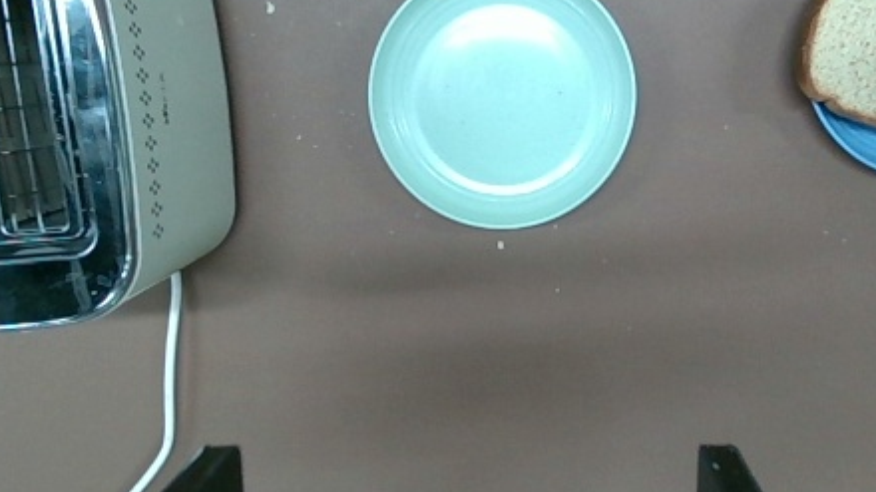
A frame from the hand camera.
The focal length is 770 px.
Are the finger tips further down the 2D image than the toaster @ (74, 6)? Yes
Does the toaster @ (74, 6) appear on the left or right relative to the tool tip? left
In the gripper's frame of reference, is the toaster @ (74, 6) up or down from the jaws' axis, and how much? 12.7 cm up
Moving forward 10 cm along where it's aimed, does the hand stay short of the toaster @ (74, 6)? Yes
